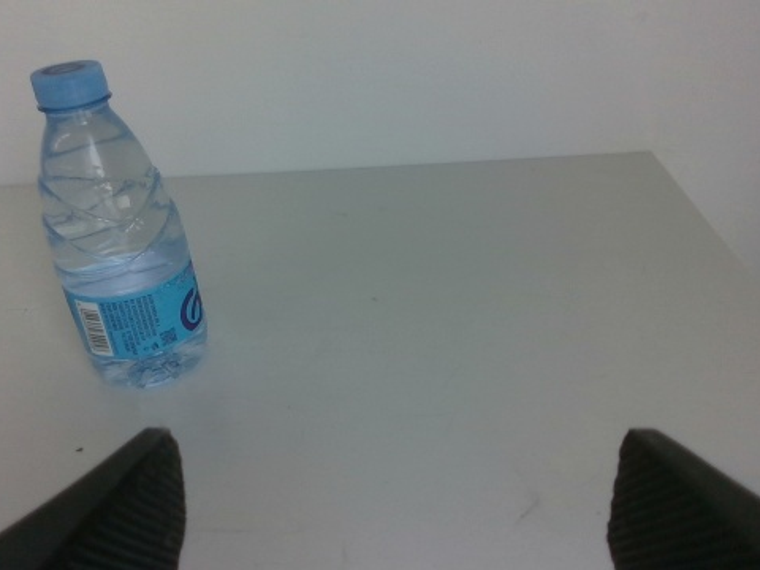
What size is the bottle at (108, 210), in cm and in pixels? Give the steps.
Actual span ≈ 16.6 cm
Edge pixels: (69, 62), (155, 385)
Span in pixels = √((155 − 69)² + (385 − 62)²) = 334 px
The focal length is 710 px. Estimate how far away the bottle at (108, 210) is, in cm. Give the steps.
Distance = focal length × actual span ÷ span in pixels = 710 × 16.6 ÷ 334 = 35.3 cm
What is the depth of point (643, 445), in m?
0.107
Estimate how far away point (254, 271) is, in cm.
49.7
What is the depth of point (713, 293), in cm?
42.9
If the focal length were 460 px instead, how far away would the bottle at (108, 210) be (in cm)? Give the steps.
Distance = focal length × actual span ÷ span in pixels = 460 × 16.6 ÷ 334 = 22.9 cm
